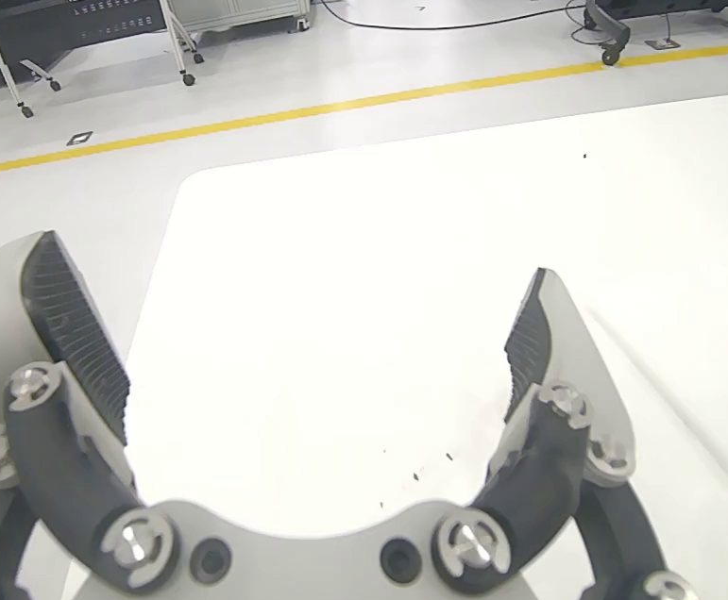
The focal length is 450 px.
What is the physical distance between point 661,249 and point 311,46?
2.509 meters

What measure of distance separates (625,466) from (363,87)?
217.3 centimetres

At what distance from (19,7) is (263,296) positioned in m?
2.849

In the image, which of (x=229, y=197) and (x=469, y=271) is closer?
(x=469, y=271)

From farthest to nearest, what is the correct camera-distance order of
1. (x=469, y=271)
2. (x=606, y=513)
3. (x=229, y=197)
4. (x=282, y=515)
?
(x=229, y=197) → (x=469, y=271) → (x=282, y=515) → (x=606, y=513)

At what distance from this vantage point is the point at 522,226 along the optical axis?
39.3cm

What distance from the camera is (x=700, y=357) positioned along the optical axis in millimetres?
308

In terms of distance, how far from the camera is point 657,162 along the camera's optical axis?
42.8cm

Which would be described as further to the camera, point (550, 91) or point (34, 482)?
point (550, 91)

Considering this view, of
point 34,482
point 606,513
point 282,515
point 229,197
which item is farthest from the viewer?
point 229,197

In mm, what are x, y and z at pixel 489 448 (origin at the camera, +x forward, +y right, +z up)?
(285, 74, -88)

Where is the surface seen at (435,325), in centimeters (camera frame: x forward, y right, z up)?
(34.1, 5.2, -1.8)

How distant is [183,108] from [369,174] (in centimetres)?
198.8

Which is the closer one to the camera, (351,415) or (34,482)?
(34,482)

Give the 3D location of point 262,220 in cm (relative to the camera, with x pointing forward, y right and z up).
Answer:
(42.7, -9.8, 7.7)

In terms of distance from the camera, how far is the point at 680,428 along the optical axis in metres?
0.283

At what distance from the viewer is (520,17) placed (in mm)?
2354

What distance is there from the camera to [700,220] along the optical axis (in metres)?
0.379

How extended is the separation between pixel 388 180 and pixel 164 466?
31.6cm

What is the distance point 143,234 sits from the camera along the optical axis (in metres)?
1.467

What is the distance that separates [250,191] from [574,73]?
6.479ft

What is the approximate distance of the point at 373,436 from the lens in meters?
0.295

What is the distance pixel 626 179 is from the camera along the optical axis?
418 millimetres
